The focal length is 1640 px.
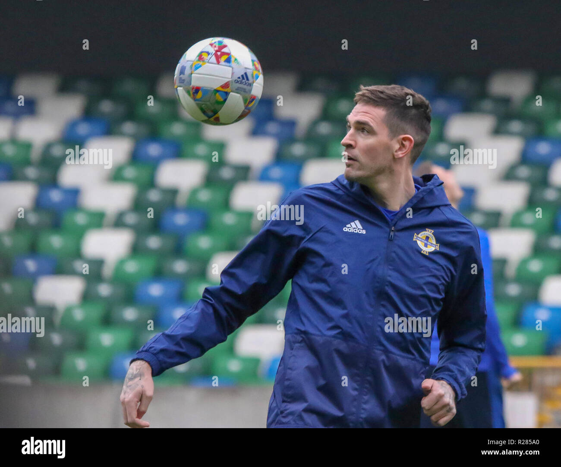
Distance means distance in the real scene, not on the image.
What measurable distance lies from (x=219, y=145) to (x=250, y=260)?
16.4 meters

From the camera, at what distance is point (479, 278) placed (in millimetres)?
5703

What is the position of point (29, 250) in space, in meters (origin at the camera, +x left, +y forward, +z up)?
(2.84, 18.52, -0.20)

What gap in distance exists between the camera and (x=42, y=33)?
22391mm

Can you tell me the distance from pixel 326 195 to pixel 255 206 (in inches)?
539

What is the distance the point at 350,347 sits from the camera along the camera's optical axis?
5129mm

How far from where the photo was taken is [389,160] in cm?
569

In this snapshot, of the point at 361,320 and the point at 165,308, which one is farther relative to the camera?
the point at 165,308

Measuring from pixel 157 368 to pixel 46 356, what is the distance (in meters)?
10.2

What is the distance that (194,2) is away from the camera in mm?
22187

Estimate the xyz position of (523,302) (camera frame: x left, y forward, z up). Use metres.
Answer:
(-2.41, 16.25, -0.69)

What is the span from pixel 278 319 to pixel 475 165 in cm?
582

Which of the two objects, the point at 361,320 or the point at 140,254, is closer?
the point at 361,320

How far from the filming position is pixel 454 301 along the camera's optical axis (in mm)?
5727

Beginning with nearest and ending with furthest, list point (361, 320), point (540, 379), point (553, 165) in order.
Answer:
point (361, 320), point (540, 379), point (553, 165)

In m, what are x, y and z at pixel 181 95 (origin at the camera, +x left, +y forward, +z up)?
(0.46, 7.53, 0.63)

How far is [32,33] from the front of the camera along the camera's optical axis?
22.4 m

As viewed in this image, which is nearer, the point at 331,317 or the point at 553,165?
the point at 331,317

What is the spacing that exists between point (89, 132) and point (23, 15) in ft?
5.93

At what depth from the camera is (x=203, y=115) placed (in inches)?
294

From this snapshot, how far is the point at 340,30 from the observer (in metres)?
22.1

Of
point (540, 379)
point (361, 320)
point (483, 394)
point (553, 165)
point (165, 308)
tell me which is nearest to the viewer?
point (361, 320)

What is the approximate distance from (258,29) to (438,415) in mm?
17183
